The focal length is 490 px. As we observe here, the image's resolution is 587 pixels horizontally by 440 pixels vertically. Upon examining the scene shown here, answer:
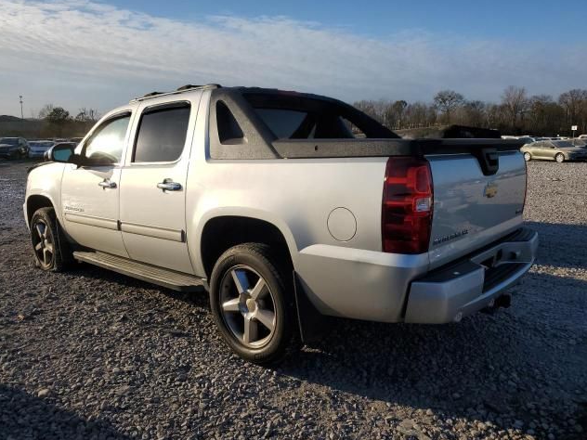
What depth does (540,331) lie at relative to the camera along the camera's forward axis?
12.9 ft

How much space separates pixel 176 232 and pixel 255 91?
4.22 feet

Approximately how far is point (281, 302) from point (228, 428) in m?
0.81

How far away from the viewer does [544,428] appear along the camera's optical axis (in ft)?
8.76

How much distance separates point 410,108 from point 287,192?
72.3m

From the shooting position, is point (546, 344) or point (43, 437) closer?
point (43, 437)

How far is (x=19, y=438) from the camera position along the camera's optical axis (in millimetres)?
2541

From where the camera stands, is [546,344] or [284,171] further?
[546,344]

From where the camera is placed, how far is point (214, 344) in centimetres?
373

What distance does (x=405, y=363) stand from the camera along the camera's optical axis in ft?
11.3

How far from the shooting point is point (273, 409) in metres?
2.87

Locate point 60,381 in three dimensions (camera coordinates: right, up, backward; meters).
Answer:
(-1.48, -1.03, -3.11)

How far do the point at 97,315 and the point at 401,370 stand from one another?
262cm

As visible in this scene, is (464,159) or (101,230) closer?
(464,159)

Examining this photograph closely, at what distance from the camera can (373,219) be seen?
2.66m

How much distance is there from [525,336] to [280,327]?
2.04m

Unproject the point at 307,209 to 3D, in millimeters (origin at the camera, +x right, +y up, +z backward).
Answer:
(85, 64, -2898)

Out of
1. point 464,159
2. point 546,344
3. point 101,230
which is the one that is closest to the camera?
point 464,159

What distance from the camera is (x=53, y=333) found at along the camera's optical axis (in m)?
3.87

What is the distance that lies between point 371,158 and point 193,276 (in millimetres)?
1886

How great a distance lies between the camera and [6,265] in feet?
19.3

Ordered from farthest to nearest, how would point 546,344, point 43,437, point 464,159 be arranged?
point 546,344 → point 464,159 → point 43,437

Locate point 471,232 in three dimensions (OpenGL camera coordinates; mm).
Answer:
(1125, -79, -3098)
